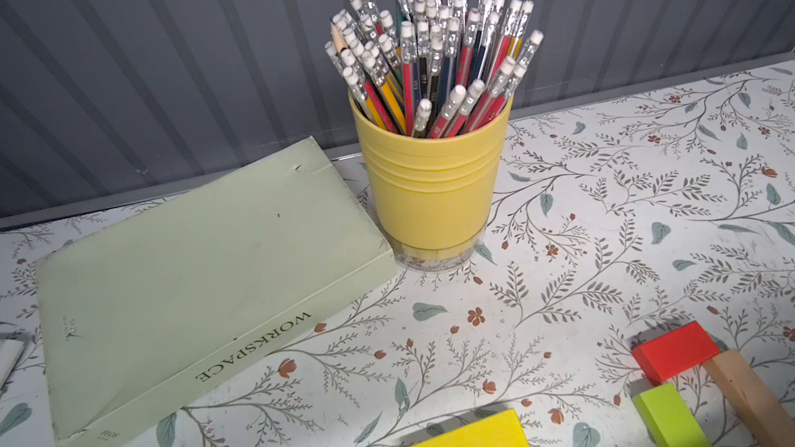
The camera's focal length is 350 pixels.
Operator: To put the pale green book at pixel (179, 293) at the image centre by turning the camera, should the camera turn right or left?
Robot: left
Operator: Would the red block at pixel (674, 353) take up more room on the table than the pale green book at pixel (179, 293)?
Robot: no
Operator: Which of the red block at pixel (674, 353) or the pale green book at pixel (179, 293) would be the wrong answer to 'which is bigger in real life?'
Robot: the red block
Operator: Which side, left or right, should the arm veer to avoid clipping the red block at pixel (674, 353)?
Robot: left
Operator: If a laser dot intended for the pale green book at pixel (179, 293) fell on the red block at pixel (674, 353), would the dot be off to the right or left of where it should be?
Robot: right
